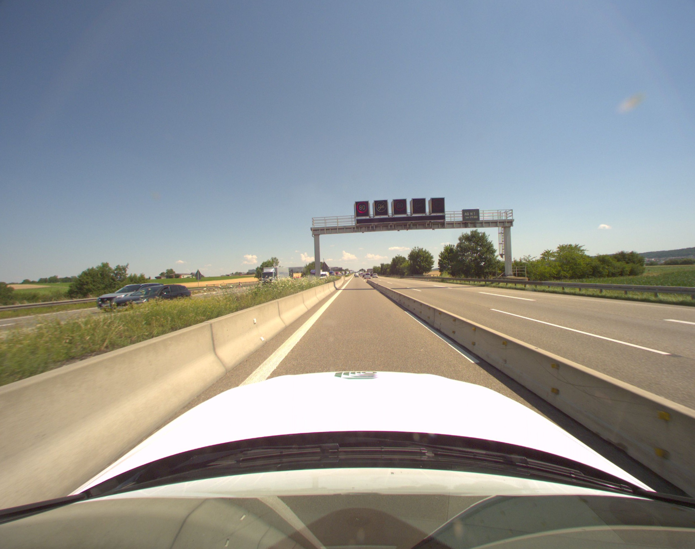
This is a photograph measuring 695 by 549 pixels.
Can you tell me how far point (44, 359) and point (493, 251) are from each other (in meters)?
61.7

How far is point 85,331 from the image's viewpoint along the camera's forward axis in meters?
3.91

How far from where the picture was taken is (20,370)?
2.38m

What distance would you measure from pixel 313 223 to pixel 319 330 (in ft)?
68.8

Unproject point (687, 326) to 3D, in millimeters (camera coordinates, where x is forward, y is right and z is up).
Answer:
(6916, 8923, -1409)

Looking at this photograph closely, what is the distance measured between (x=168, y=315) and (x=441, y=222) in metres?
25.2

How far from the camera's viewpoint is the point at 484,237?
54.8 m

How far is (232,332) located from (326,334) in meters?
2.48

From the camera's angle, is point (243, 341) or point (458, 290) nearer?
point (243, 341)

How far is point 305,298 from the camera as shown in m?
11.6

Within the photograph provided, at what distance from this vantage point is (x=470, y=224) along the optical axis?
26.7 m

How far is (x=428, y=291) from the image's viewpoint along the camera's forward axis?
71.5 ft

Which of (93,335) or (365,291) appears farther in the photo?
(365,291)

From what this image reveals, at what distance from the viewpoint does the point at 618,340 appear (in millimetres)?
5627

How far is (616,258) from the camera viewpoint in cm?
7211

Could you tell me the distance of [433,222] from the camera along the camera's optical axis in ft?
87.1

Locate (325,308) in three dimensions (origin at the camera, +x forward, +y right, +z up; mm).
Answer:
(11614, -1201, -1586)

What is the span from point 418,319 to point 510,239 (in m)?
23.4

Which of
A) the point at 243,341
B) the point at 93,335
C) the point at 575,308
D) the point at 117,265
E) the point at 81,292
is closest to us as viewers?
the point at 93,335

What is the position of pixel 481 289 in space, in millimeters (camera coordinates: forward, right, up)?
(22627, 11273, -1429)

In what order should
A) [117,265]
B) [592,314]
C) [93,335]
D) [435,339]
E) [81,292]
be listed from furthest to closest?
[117,265]
[81,292]
[592,314]
[435,339]
[93,335]

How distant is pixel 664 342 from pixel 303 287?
39.3ft

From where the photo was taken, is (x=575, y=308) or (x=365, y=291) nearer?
(x=575, y=308)
